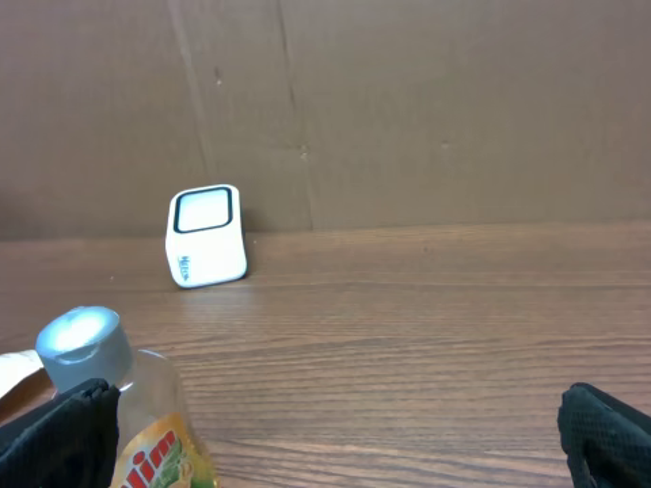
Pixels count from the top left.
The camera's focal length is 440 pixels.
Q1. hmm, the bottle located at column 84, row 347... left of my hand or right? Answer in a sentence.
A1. The side of the gripper that the bottle located at column 84, row 347 is on is the left.

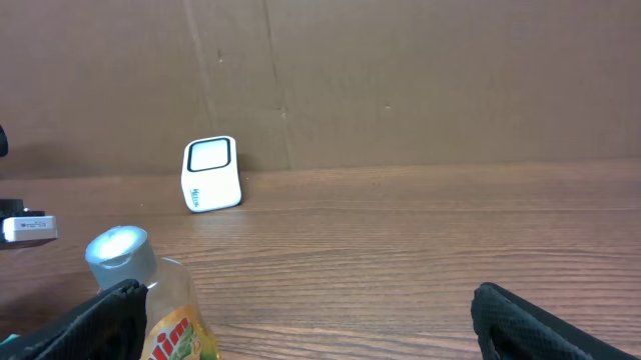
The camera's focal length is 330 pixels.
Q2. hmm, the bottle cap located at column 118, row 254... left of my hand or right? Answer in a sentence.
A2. The side of the gripper that the bottle cap located at column 118, row 254 is on is the left.

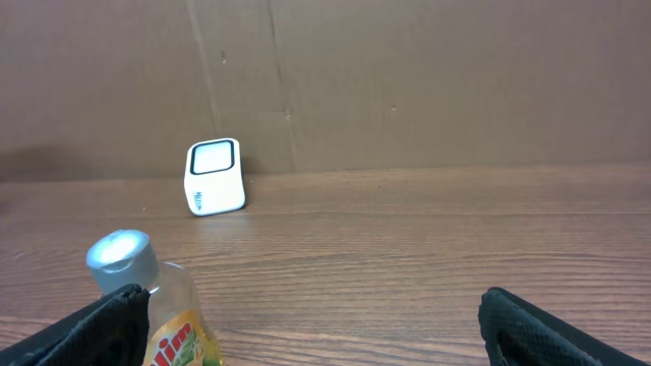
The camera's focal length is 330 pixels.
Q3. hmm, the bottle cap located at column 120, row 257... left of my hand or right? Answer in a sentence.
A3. The side of the gripper that the bottle cap located at column 120, row 257 is on is the left.

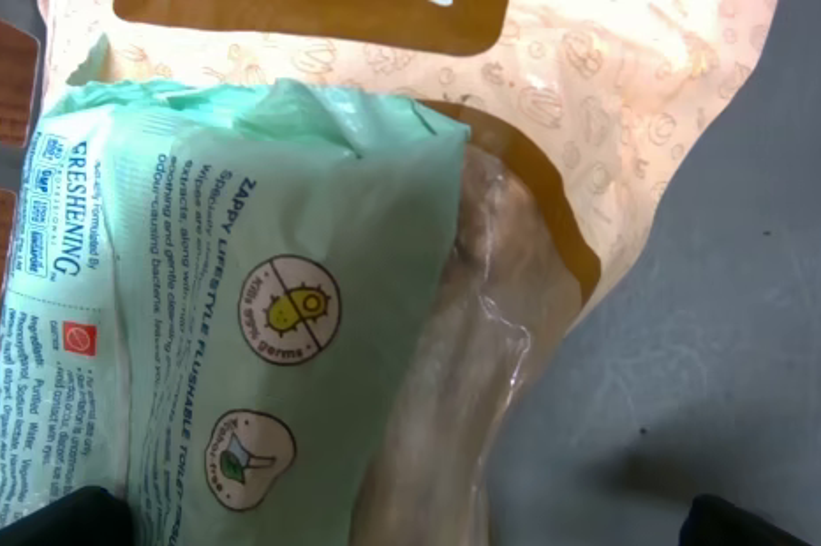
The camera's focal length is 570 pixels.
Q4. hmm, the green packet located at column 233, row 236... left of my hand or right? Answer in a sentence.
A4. The side of the gripper that the green packet located at column 233, row 236 is on is the left.

